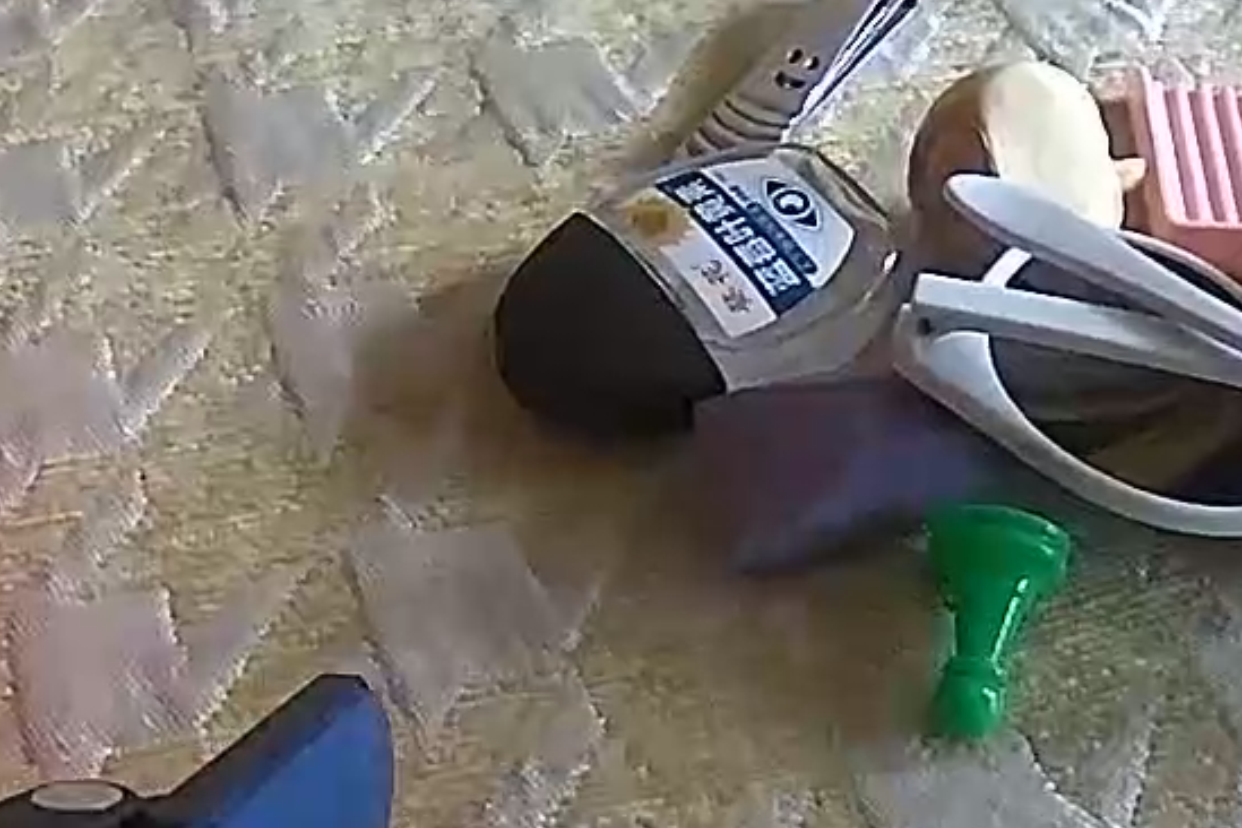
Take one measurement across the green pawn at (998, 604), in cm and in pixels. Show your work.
Physical size ≈ 2.6 cm
Edges: (998, 505), (998, 731)
Apparent size = 731 - 505 = 226 px
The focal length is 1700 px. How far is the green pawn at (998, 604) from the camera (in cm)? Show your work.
Distance = focal length × physical size / apparent size = 1700 × 2.6 / 226 = 19.6 cm
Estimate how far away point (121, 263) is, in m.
0.232
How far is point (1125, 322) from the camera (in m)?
0.192
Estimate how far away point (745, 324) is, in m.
0.209
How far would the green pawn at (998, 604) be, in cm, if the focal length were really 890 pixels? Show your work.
Distance = focal length × physical size / apparent size = 890 × 2.6 / 226 = 10.2 cm
